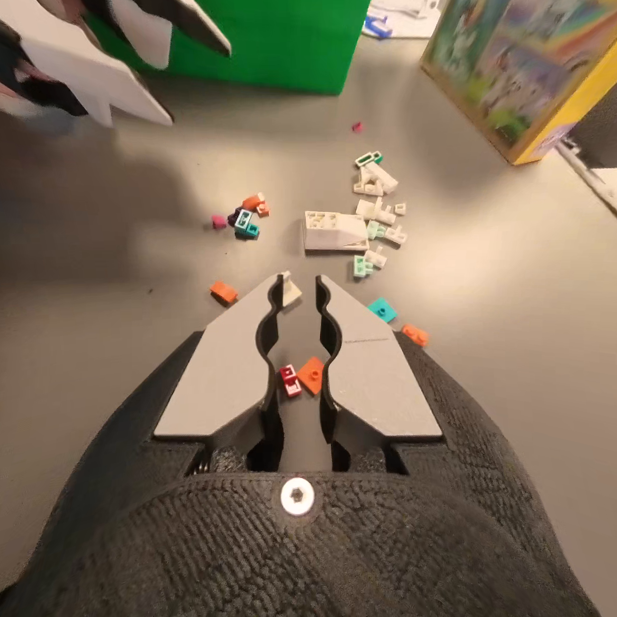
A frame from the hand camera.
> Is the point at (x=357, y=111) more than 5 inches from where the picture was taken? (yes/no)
Yes
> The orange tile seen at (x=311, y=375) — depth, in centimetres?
Approx. 16.0 centimetres
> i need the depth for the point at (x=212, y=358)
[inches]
Approx. 3.3 inches
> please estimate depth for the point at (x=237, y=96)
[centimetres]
Approx. 27.4 centimetres
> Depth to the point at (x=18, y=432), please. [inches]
Approx. 5.2 inches
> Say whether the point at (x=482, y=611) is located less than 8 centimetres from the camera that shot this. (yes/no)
Yes
